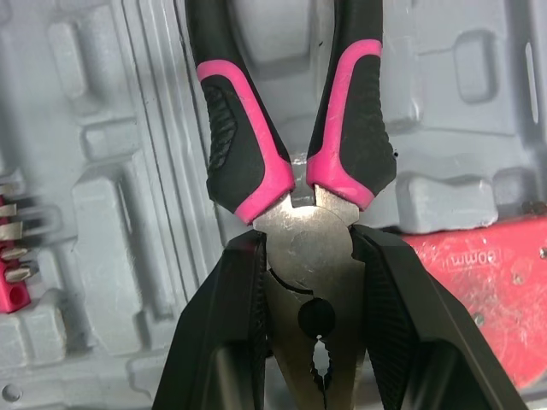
What's the range from the camera to the red tape measure near (496, 273) (cm)? Roughly is fine.
=> Approx. 11 cm
From where this photo was taken, how far away is the spot at pixel (190, 125) (cm)? Roughly is fine.
=> Approx. 11 cm
What's the distance to the spot at pixel (426, 167) from the camera position (cm)? Roughly is fine.
=> Approx. 11 cm
